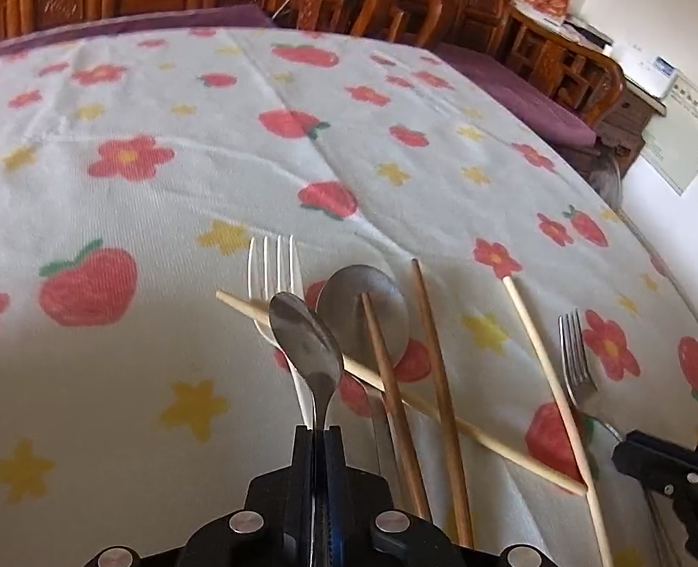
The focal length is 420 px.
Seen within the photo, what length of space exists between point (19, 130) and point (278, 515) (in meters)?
0.33

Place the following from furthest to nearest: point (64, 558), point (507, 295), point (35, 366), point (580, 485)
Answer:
point (507, 295) > point (580, 485) > point (35, 366) > point (64, 558)

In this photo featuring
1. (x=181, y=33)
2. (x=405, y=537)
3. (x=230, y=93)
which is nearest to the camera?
(x=405, y=537)

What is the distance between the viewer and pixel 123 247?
0.19 meters

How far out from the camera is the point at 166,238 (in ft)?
0.64

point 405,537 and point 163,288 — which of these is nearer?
point 405,537

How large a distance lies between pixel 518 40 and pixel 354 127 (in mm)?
1274

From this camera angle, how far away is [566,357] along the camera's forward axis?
0.710 ft

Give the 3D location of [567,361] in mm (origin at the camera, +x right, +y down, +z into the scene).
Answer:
(125, 41, 214)

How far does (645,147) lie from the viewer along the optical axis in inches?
53.82

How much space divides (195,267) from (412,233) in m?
0.13

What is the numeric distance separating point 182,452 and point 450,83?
530 millimetres

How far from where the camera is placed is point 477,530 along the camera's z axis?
140 mm

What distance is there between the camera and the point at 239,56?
1.277ft

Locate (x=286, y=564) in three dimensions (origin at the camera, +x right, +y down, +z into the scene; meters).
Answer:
(-0.011, 0.051, 0.065)

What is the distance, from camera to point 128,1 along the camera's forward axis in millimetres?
788

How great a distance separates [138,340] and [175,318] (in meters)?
0.02

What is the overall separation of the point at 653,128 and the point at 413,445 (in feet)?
6.00

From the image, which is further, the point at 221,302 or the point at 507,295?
the point at 507,295

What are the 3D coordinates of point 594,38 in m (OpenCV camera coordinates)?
(1.011, -1.036, 1.300)

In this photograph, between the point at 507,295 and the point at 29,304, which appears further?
the point at 507,295

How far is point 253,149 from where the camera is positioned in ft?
0.88

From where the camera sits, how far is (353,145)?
30.5cm
